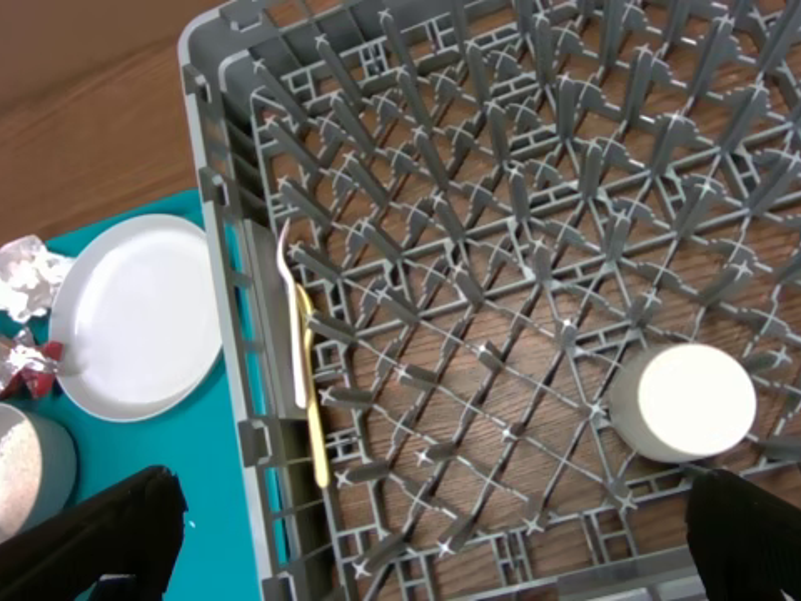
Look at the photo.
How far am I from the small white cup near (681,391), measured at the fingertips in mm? 224
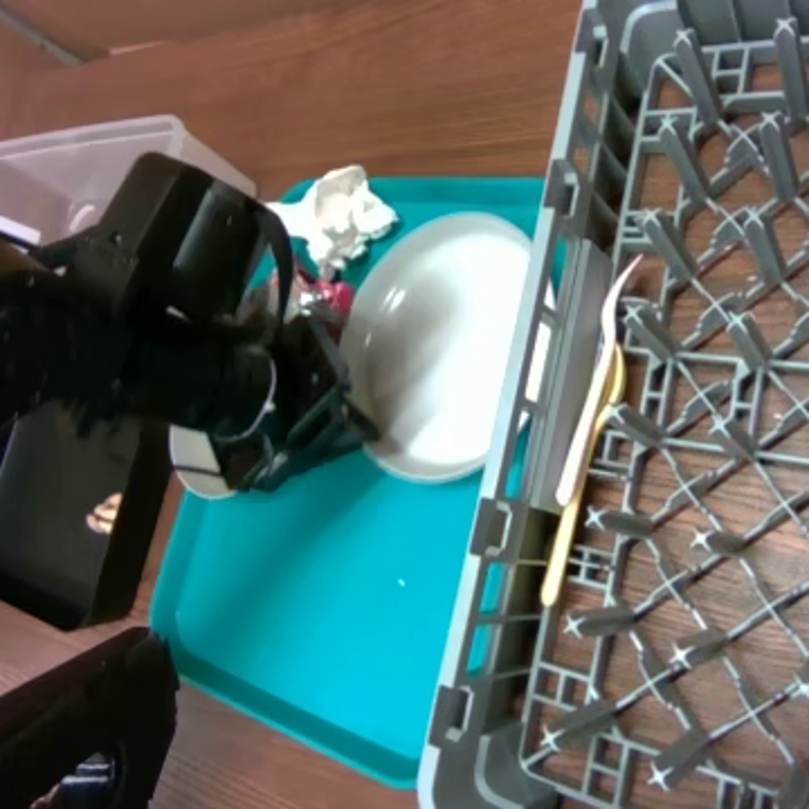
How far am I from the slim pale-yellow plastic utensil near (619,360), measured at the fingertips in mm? 351
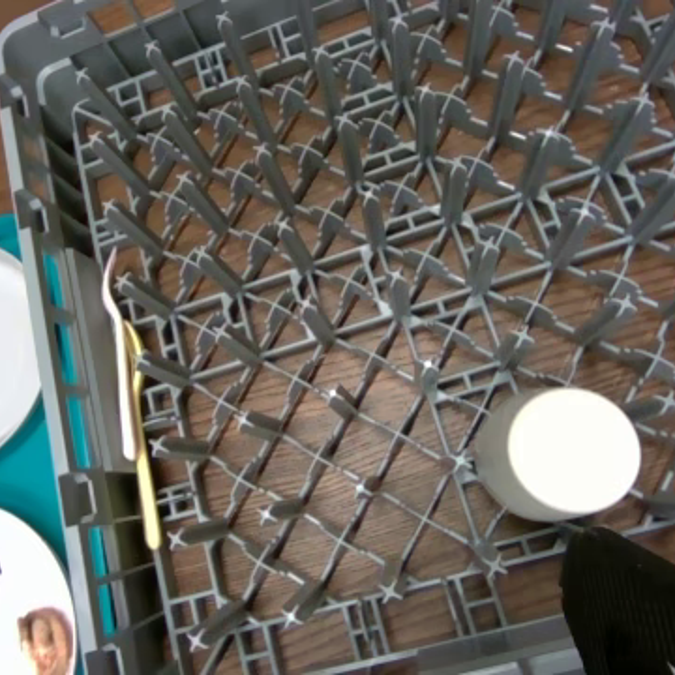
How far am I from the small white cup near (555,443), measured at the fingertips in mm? 224
